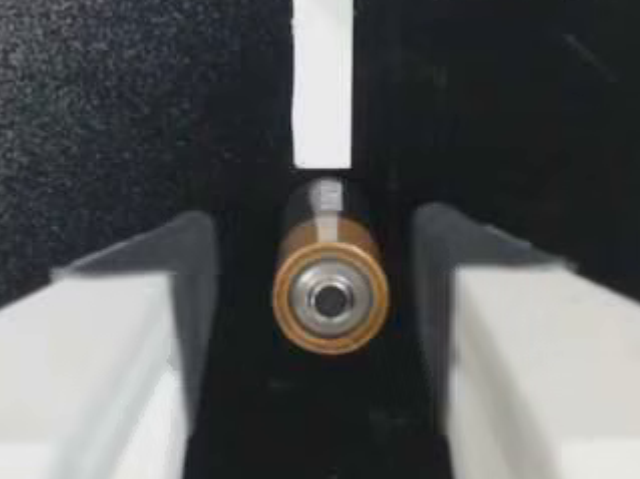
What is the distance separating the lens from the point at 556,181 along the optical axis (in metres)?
0.198

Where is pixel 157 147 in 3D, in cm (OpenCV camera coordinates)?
(-2.5, -1.4, 19.5)

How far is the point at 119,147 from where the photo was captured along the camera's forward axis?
0.195 m

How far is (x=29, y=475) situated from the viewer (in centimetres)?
6.5

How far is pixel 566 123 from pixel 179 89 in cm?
5.9

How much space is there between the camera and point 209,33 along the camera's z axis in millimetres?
192

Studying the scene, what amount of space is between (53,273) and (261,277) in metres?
0.032

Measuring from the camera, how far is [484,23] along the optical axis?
19.3 cm

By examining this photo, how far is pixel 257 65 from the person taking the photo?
193mm

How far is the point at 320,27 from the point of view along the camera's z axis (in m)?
0.192

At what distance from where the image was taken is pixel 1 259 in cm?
19.8

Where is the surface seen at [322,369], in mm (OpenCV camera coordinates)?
(0, 21, 203)

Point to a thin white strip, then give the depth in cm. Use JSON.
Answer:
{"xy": [324, 3], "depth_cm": 19.2}
